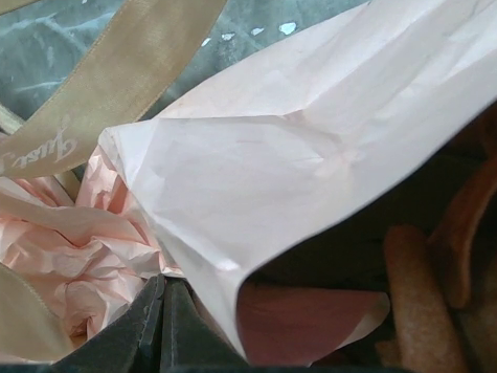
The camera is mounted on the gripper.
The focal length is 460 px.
**how far forward must the claw go to be level with the tan ribbon at (141, 52)
1) 2.9 cm
2) 1.8 cm
3) 4.7 cm**
3

**How far across, left or right, is the tan ribbon at (141, 52) from the jaws?**
Left: 0.7 cm

